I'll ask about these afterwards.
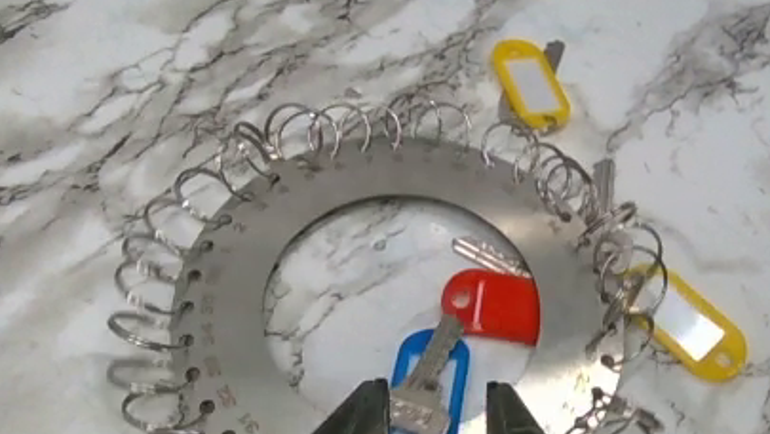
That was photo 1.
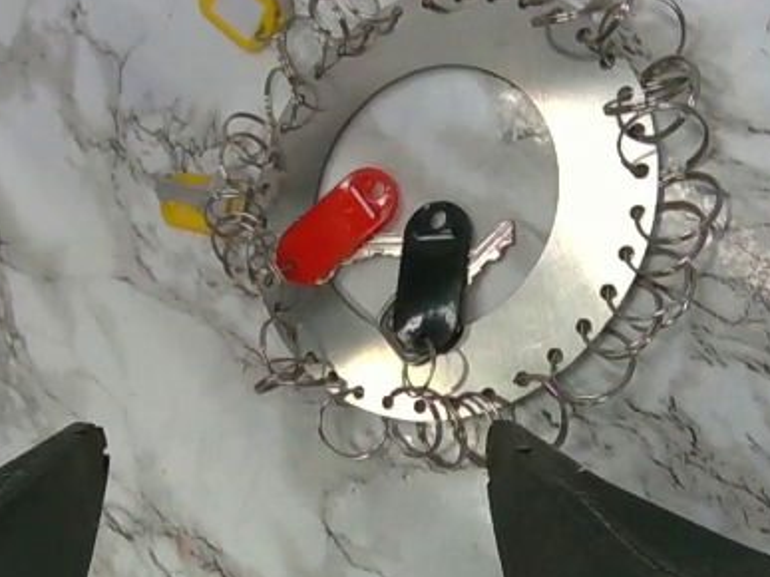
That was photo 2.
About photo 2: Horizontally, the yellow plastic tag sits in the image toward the left.
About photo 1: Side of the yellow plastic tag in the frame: right.
